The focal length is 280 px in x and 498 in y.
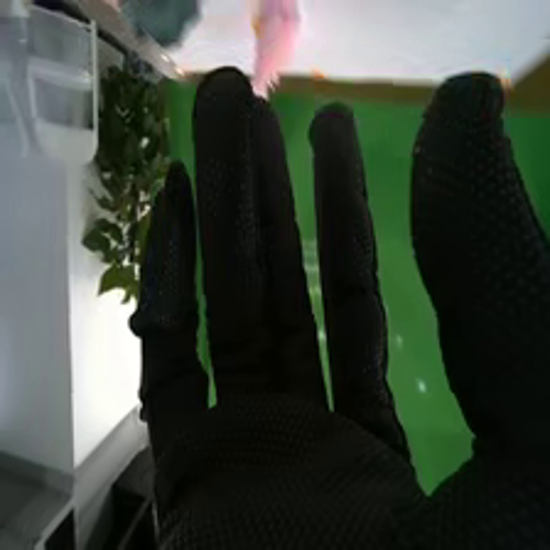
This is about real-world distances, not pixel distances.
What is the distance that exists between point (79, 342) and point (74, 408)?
38.9cm

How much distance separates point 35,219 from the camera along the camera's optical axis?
103.43 inches

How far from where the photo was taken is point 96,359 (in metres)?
2.98

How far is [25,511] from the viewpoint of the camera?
2721 millimetres

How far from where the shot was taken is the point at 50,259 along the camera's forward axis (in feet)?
8.69

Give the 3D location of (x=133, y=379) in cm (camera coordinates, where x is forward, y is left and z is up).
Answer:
(348.3, 181.7, -75.5)

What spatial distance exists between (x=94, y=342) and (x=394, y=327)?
9.989ft

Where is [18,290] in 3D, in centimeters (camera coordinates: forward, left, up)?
(271.3, 255.8, -9.9)

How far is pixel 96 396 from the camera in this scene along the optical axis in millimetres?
3028

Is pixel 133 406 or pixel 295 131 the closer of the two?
pixel 295 131

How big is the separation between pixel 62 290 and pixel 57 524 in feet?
4.33

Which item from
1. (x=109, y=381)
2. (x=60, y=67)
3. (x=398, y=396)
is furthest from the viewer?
(x=109, y=381)

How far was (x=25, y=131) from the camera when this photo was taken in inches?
96.50

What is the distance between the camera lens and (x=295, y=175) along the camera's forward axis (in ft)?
3.98

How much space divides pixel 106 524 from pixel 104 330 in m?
1.37

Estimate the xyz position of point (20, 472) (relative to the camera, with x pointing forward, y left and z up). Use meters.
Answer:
(2.912, 2.713, -1.186)

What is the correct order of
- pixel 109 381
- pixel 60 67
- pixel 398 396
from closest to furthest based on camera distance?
pixel 398 396, pixel 60 67, pixel 109 381

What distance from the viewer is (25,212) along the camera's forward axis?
2.63 metres

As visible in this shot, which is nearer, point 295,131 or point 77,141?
point 295,131

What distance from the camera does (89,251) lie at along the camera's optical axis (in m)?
2.77

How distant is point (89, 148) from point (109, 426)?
71.39 inches

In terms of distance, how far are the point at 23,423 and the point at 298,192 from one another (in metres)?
3.34

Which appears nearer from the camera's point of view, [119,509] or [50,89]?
[50,89]
